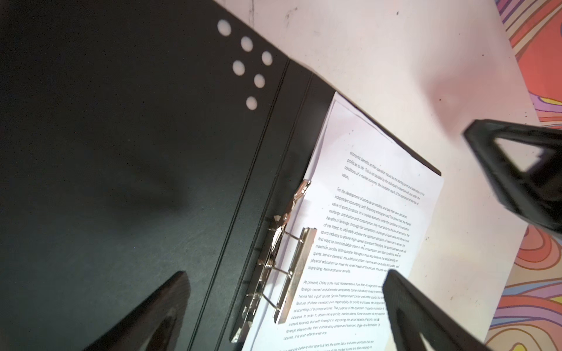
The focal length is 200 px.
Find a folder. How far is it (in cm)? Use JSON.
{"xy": [157, 150], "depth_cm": 11.1}
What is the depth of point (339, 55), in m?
0.158
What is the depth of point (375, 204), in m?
0.209
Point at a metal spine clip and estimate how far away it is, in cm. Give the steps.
Location: (266, 265)
Opposite edges: (258, 257), (302, 272)
Size in pixels = √((302 − 258)² + (272 − 257)²) = 46 px
Real size ≈ 3.5 cm
Distance = focal length × real size ÷ size in pixels = 200 × 3.5 ÷ 46 = 15.2 cm
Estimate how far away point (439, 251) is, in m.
0.302
